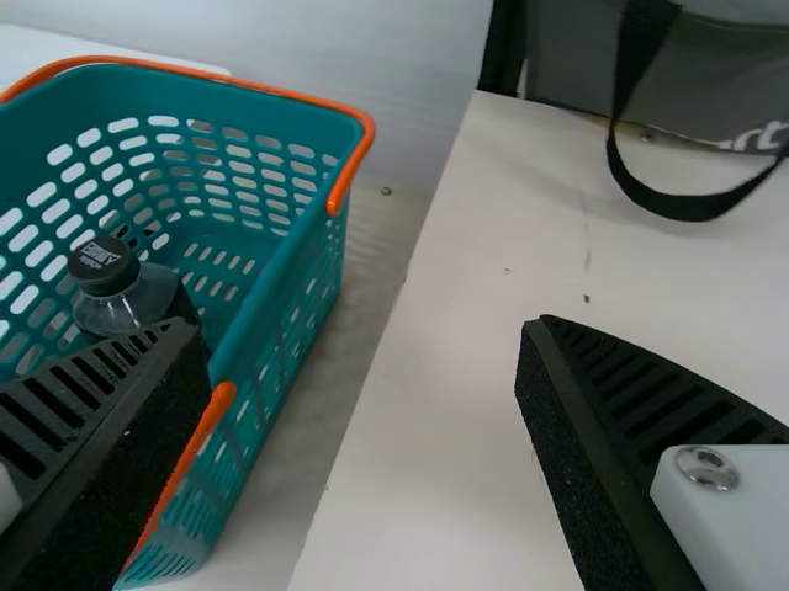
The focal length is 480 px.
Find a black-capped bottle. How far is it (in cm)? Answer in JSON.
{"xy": [130, 301], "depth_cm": 33.0}
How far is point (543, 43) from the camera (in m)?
0.390
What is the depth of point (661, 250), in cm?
37.0
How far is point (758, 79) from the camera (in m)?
0.298
